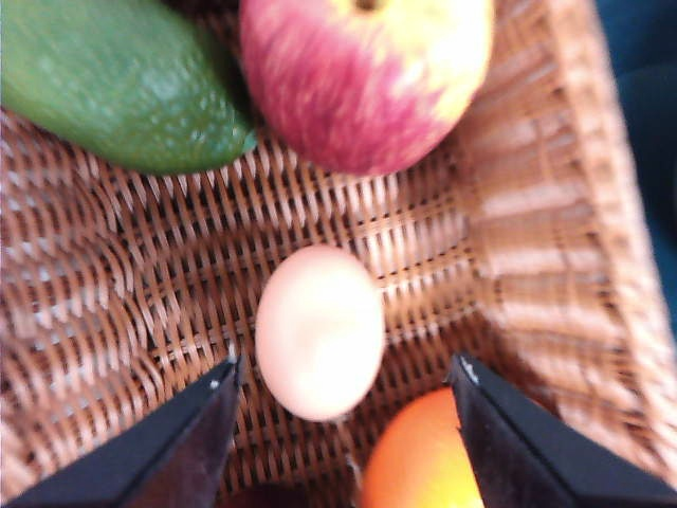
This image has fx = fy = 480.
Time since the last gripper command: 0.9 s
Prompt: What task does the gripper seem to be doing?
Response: It seems to be reaching to pick up the egg.

Prompt: i need the depth for the apple at (364, 74)
I need it in metres. Number only.
Response: 0.115

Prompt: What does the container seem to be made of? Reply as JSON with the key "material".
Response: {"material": "woven wicker"}

Prompt: Distance of the basket at (530, 245) from camera < 0.3 m? (Y/N)
Response: Y

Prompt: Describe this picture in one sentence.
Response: A dark two-fingered gripper is over a woven basket holding a pale egg-shaped object, a red and yellow apple, a green fruit and a round orange item.

Prompt: What's the z-distance of the orange at (422, 459) from the camera? I need it in metres. Number only.
Response: 0.145

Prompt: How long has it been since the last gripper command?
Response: 0.9 s

